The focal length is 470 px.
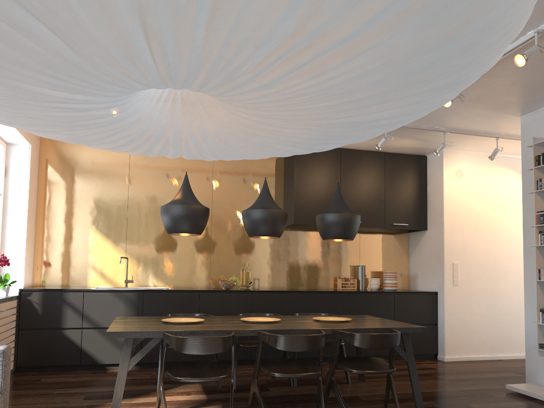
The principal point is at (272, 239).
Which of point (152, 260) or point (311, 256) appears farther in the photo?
point (311, 256)

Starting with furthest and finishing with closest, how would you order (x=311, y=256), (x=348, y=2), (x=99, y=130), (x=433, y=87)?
(x=311, y=256)
(x=99, y=130)
(x=433, y=87)
(x=348, y=2)

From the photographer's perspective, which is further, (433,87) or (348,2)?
(433,87)

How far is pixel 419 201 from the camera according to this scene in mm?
6538

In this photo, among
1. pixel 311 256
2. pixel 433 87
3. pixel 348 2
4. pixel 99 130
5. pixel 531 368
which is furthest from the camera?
pixel 311 256

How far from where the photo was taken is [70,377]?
188 inches

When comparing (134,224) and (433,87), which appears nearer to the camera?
(433,87)

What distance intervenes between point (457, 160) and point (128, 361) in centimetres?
499

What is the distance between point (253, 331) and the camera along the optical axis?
349cm

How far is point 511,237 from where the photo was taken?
21.1 feet

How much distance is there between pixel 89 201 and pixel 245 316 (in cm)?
274

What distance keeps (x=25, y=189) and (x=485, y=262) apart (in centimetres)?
578

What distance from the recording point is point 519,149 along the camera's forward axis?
6224mm

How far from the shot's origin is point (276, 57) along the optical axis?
76cm

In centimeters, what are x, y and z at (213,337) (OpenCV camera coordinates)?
(-39, 65, 313)

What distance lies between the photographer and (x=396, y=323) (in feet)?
13.4

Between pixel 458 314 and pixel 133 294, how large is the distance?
4111 millimetres

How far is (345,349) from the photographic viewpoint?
19.3 ft

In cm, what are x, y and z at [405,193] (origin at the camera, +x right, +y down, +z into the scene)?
(184, -64, 649)

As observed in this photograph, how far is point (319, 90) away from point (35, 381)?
187 inches

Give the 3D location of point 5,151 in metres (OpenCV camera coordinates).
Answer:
(-2.95, -0.97, 5.20)

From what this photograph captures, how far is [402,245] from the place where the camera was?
6955mm

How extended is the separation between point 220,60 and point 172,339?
2623 mm
